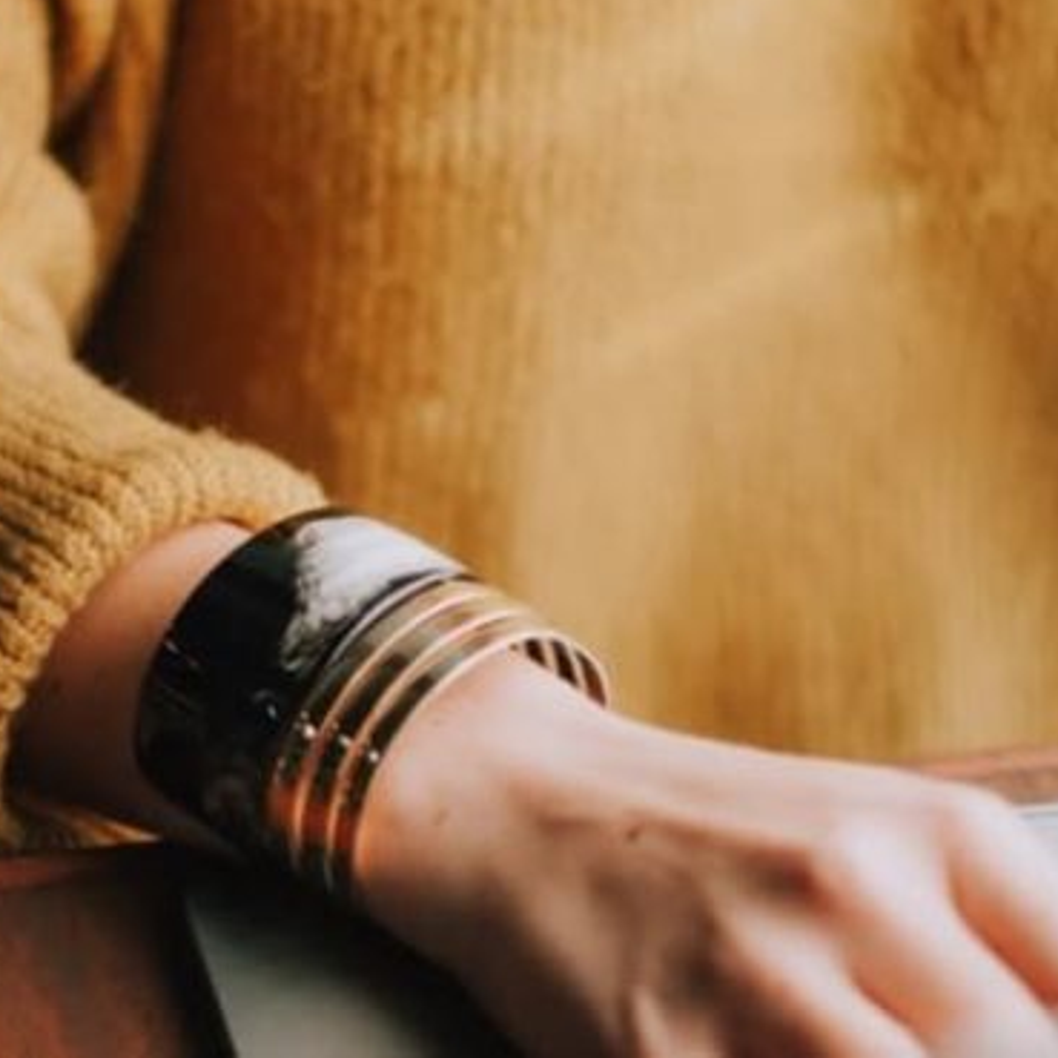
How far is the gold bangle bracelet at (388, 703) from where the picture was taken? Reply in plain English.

It's 79 cm away.

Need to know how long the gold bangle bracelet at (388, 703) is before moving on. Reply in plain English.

Somewhere around 6 cm.

